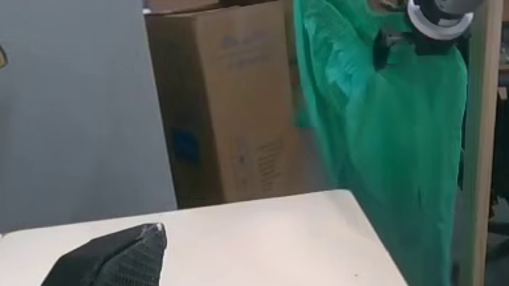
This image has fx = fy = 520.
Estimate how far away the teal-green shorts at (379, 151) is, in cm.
65.1
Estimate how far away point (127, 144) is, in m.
0.829
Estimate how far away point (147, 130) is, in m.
0.837
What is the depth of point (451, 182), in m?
0.648
